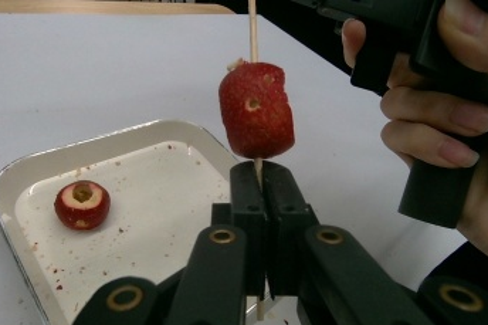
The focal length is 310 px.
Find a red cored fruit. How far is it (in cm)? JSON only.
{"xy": [82, 202], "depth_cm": 17.3}
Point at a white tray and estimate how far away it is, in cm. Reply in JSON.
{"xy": [159, 162], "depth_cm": 23.4}
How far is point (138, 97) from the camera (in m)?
0.290
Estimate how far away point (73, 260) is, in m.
0.165
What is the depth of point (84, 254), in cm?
16.9
